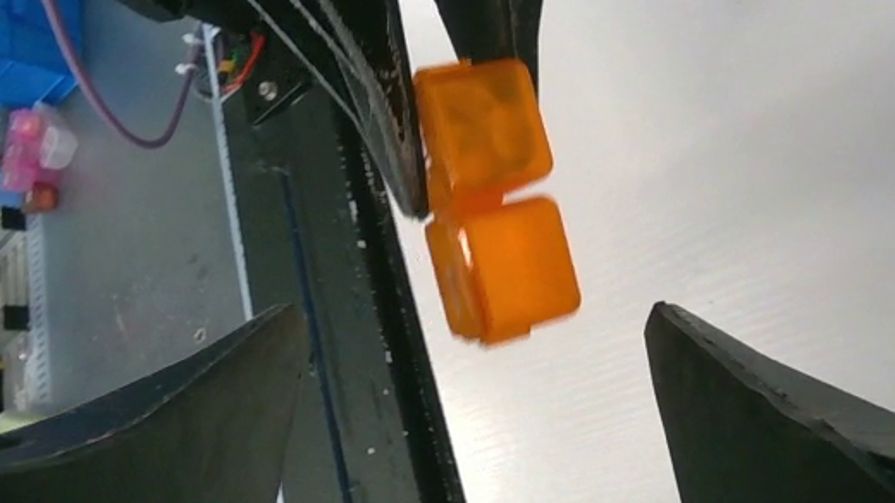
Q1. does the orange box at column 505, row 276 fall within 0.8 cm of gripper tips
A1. No

